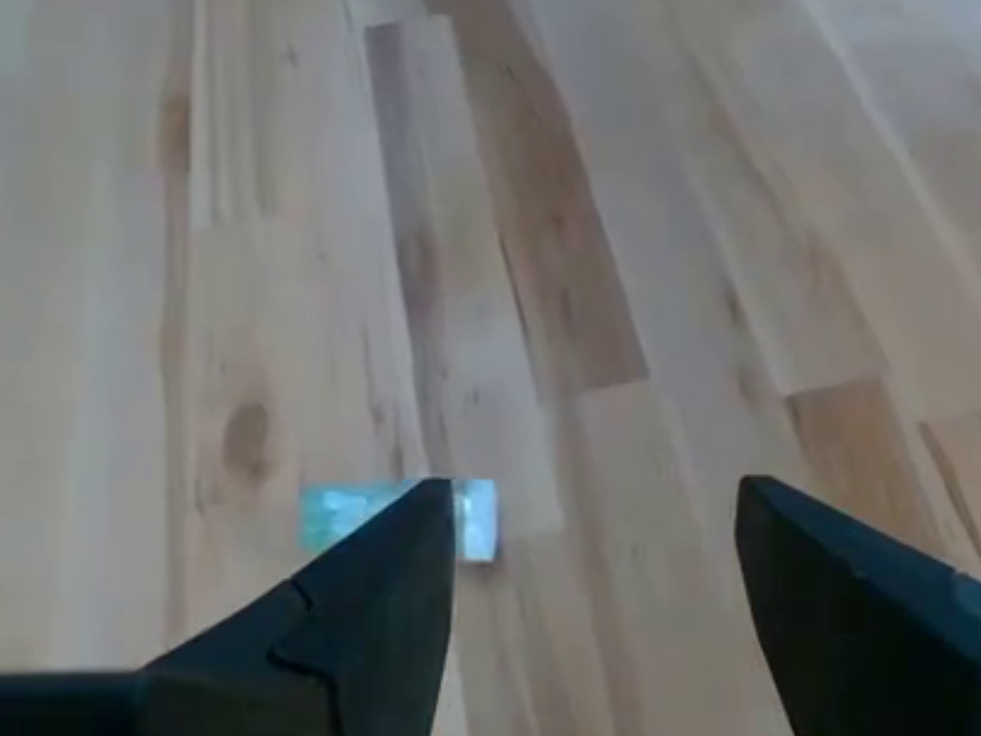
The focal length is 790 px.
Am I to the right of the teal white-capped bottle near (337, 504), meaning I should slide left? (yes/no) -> yes
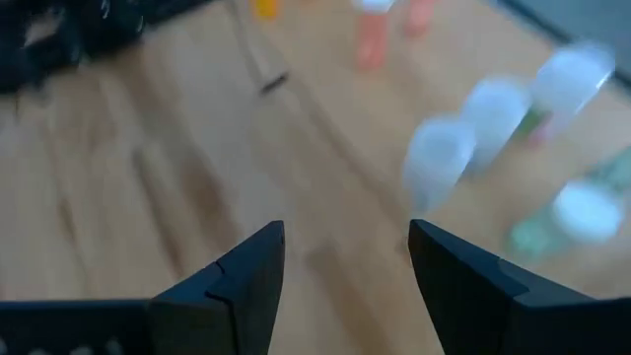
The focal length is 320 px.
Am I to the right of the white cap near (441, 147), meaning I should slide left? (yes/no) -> no
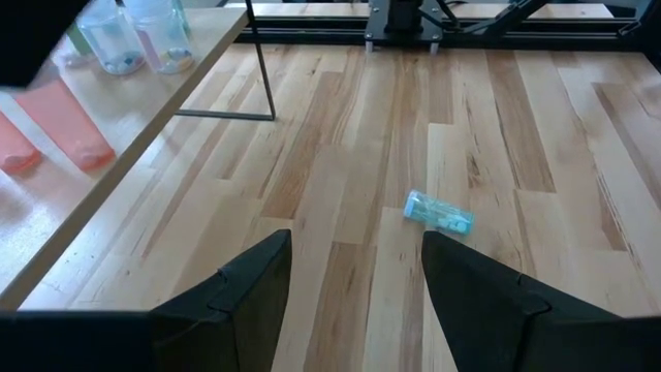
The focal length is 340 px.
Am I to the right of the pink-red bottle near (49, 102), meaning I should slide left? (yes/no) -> yes
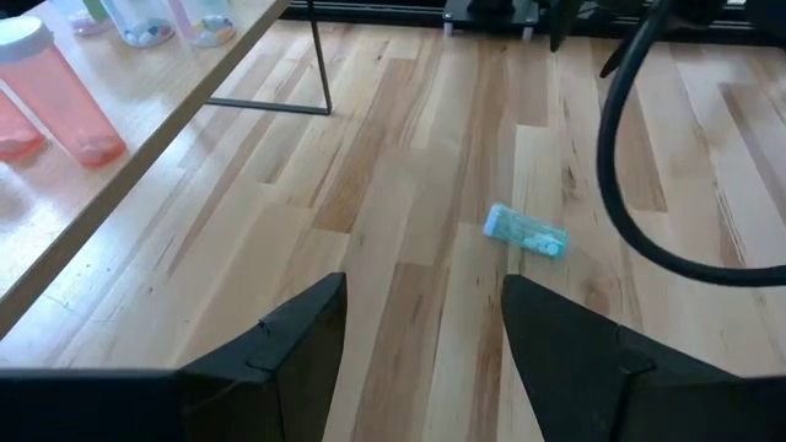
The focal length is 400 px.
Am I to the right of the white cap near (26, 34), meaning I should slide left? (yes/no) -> yes
